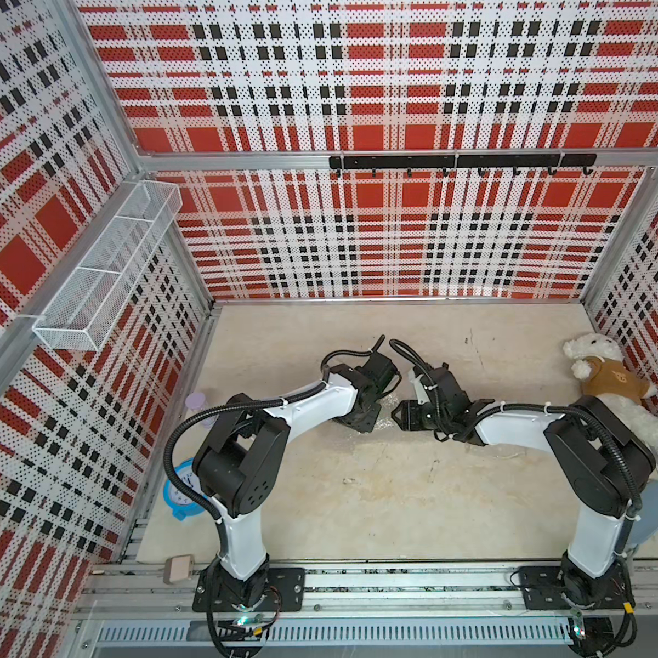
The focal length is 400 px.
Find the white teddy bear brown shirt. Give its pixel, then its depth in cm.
(597, 361), 98.0 cm
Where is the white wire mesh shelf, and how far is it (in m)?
(123, 247), 0.815 m
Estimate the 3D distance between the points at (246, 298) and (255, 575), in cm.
84.2
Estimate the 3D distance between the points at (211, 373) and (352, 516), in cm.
53.6
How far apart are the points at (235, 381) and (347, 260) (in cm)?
46.4
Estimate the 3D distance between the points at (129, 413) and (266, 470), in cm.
58.8
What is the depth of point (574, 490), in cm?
52.6
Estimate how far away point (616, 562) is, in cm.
64.6
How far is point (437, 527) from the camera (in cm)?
83.0
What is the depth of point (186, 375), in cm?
111.7
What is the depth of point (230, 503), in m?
0.490
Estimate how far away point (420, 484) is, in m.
0.883
